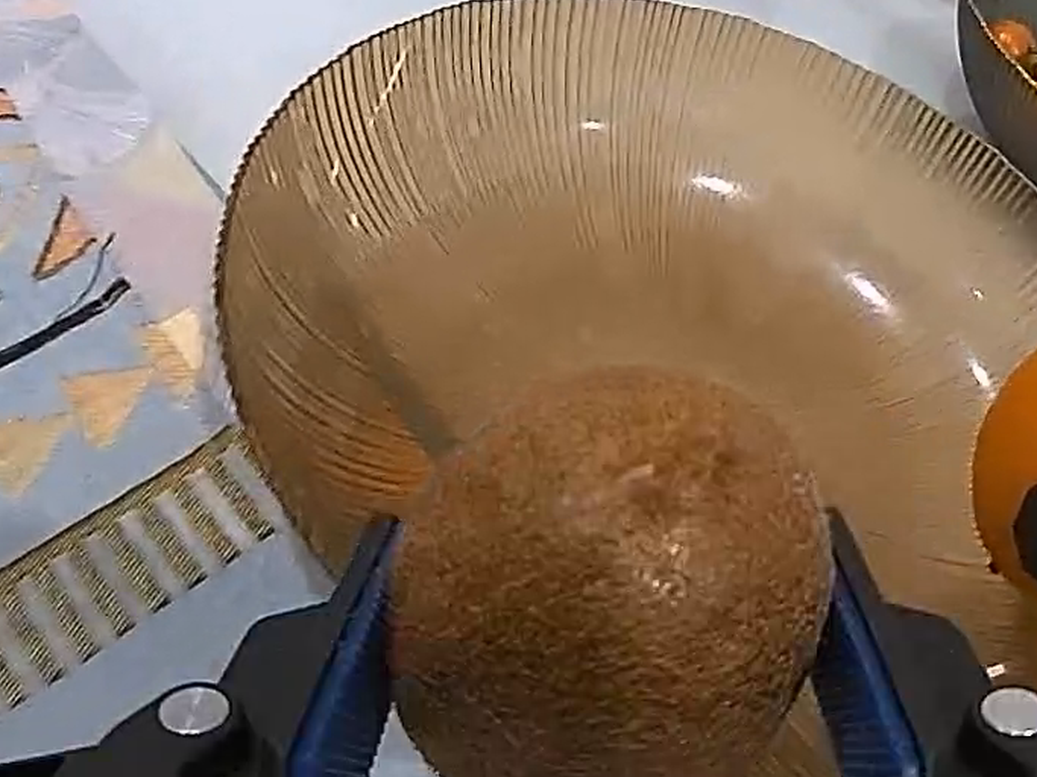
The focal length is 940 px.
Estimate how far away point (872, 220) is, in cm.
32.7
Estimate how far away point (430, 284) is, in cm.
27.3
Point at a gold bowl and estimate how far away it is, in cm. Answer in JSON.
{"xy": [509, 196], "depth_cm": 29.5}
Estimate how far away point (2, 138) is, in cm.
26.5
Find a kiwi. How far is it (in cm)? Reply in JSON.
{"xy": [611, 578], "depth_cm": 7.8}
